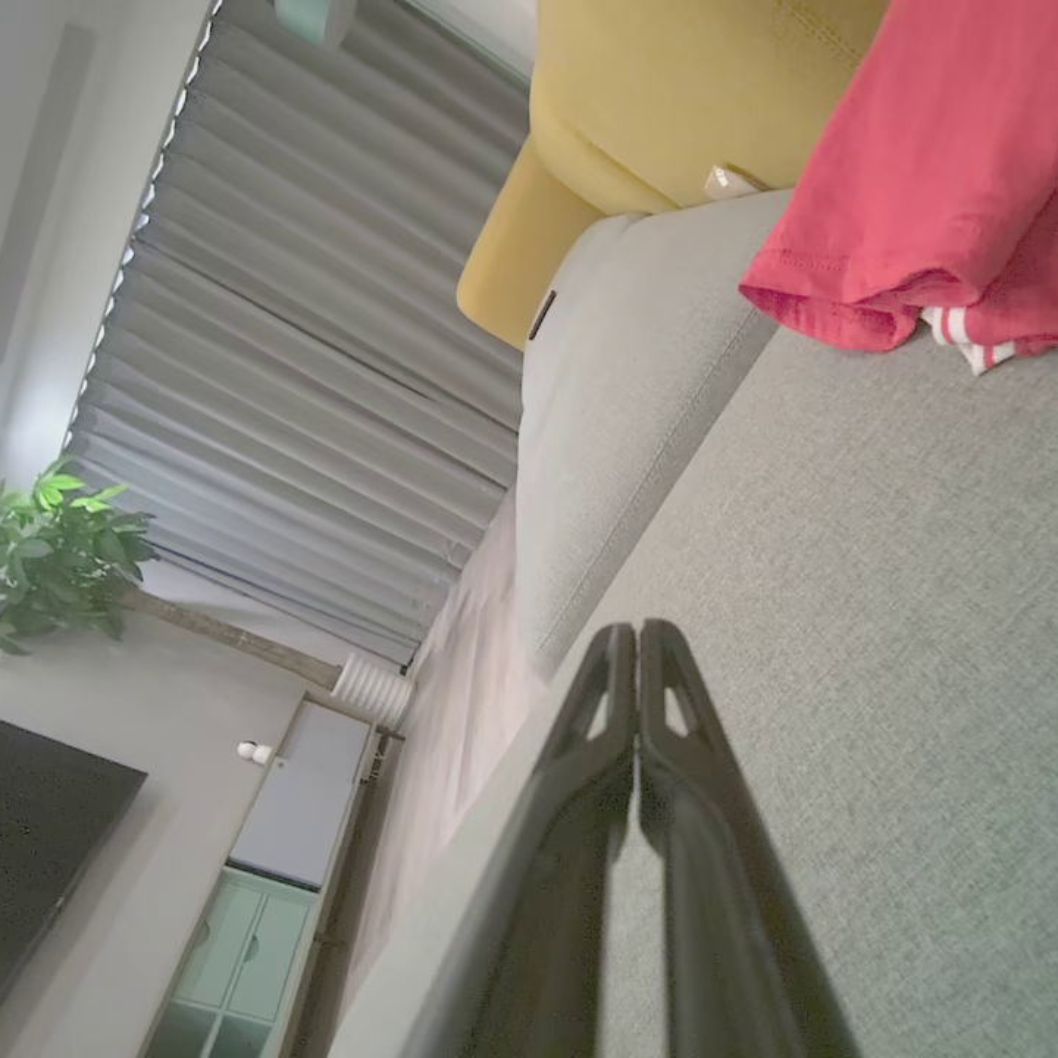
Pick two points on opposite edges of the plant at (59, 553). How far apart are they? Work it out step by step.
Real span ≈ 80.0 cm
Endpoints: (16, 656), (87, 487)
Span in pixels = √((87 − 16)² + (656 − 487)²) = 183 px
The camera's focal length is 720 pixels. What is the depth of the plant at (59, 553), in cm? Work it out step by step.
Distance = focal length × real span ÷ span in pixels = 720 × 80.0 ÷ 183 = 314.8 cm
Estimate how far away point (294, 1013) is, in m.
2.076
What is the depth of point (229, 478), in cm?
382.1
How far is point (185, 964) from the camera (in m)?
2.004
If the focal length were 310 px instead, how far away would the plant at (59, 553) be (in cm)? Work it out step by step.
Distance = focal length × real span ÷ span in pixels = 310 × 80.0 ÷ 183 = 135.5 cm
